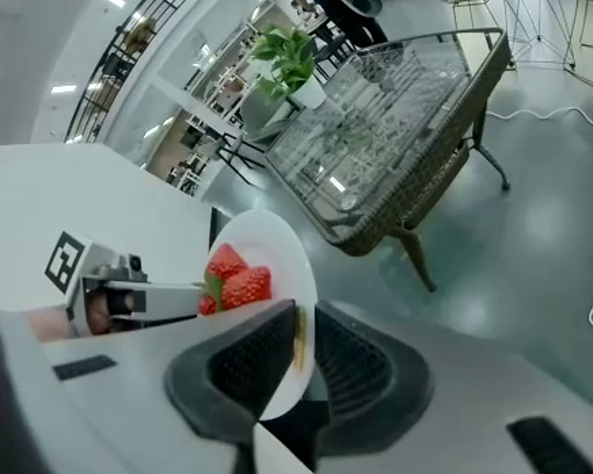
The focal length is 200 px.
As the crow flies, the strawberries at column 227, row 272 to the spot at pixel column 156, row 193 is 297.2 cm.
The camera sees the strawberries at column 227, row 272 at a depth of 14.4 cm.
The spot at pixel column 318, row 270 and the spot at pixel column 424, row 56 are 113.1 cm apart.
